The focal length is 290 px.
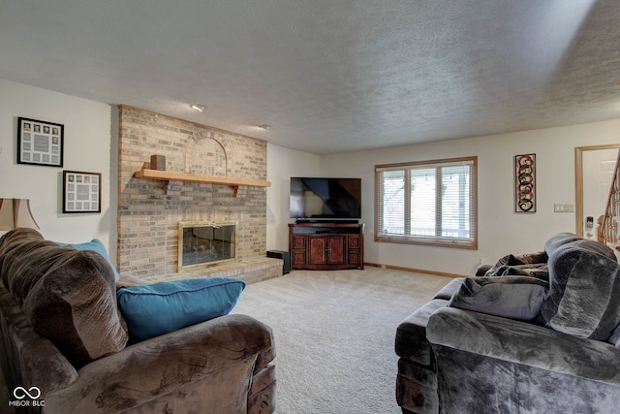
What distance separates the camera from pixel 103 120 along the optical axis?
3.46 metres

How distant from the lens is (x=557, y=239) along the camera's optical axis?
2002 millimetres

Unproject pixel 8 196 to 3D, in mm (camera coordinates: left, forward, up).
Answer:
(2919, 2834, 103)

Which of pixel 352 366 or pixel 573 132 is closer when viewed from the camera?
pixel 352 366

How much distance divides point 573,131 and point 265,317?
15.8 feet

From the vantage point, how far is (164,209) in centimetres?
391

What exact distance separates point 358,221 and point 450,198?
1.83 meters

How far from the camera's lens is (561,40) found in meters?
2.05

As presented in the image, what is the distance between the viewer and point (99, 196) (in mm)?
3418

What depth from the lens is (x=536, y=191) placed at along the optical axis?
4.37 meters

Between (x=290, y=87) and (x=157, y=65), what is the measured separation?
46.7 inches

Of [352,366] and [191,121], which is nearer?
[352,366]

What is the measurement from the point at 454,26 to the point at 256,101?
2.10m

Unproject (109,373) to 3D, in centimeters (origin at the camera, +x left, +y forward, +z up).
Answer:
(60, 88, -50)

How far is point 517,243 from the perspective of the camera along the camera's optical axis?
452cm

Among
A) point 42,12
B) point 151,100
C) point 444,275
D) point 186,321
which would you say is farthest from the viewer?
point 444,275

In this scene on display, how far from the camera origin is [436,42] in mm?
2096

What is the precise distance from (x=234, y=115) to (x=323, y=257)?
2.97 meters

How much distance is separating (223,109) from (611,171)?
5.14 m

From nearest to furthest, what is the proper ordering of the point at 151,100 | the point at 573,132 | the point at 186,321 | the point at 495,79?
the point at 186,321
the point at 495,79
the point at 151,100
the point at 573,132

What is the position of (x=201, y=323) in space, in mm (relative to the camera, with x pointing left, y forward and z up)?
(441, 1197, -475)

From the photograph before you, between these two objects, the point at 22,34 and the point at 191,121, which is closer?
the point at 22,34

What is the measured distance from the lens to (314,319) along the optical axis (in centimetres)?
307
